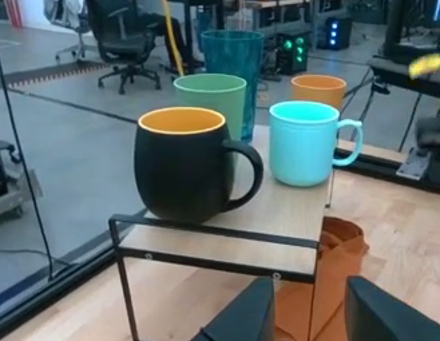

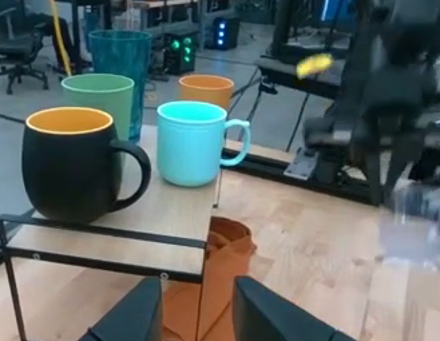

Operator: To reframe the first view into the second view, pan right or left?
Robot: right
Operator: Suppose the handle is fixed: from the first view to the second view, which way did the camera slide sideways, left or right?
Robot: right
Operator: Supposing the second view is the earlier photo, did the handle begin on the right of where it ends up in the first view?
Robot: no
